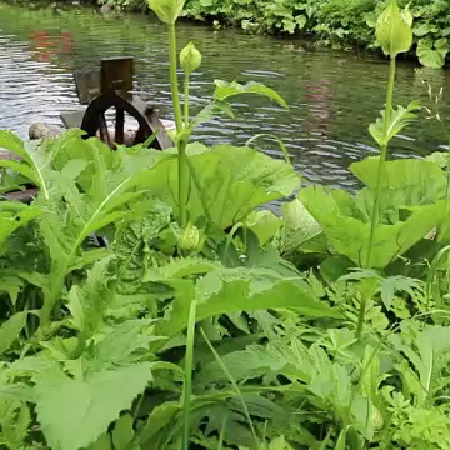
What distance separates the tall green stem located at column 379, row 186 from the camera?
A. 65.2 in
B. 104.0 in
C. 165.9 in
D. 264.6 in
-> A. 65.2 in
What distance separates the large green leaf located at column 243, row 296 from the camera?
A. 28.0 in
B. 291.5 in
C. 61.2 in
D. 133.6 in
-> C. 61.2 in
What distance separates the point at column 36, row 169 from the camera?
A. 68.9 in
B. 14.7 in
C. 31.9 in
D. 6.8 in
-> A. 68.9 in
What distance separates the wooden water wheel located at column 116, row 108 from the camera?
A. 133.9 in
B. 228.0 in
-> A. 133.9 in
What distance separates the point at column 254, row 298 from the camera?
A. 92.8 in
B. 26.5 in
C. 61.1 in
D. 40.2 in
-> C. 61.1 in
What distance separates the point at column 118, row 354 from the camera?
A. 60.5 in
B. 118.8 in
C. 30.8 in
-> A. 60.5 in
